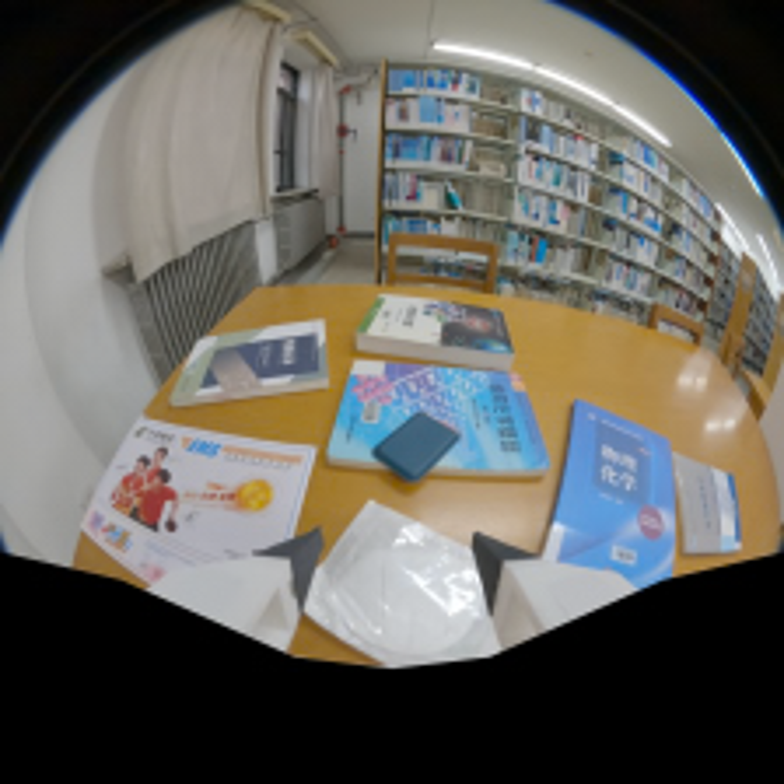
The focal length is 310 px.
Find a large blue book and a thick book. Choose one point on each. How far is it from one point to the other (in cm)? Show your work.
Large blue book: at (617, 498), depth ~ 27.9 cm
Thick book: at (414, 327), depth ~ 51.5 cm
Difference in the image plane ~ 33.7 cm
Depth difference = 51.5 - 27.9 = 23.6 cm
Straight-line distance = sqrt(difference in the image plane**2 + depth difference**2) = sqrt(33.7**2 + 23.6**2) = 41.1 cm
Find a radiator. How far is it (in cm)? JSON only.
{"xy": [299, 225], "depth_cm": 281.2}
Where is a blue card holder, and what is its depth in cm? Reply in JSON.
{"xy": [421, 442], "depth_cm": 33.9}
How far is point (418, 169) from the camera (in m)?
1.684
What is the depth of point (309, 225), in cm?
313.8
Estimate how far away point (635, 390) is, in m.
0.460
